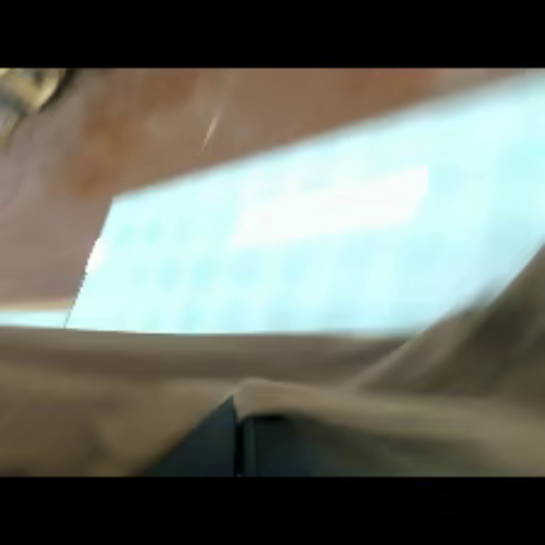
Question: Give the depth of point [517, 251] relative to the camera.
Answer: 45.8cm

